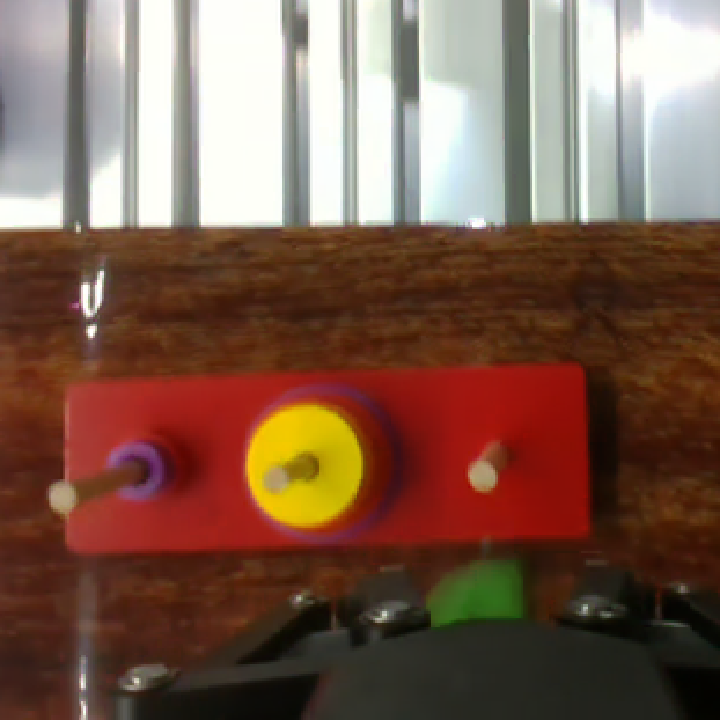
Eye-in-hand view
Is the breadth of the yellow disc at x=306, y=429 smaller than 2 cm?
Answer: no
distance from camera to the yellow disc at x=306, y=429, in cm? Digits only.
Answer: 32.0
